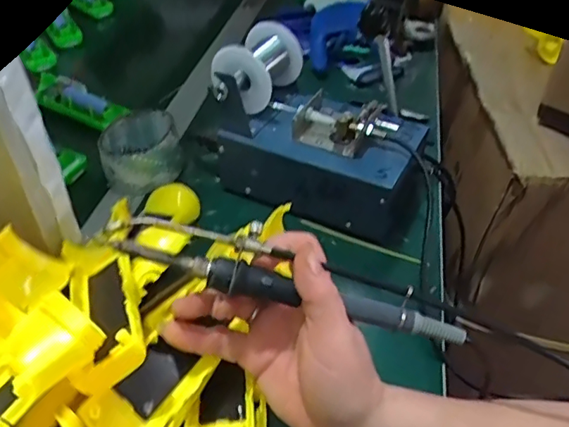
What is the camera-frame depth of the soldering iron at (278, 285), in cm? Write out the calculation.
Edges: (113, 248), (458, 327)
Real size parallel to the image plane ≈ 19.9 cm
Size in pixels = √((458 − 113)² + (327 − 248)²) = 354 px
Focal length ≈ 550 px
Distance = focal length × real size ÷ size in pixels = 550 × 19.9 ÷ 354 = 30.9 cm
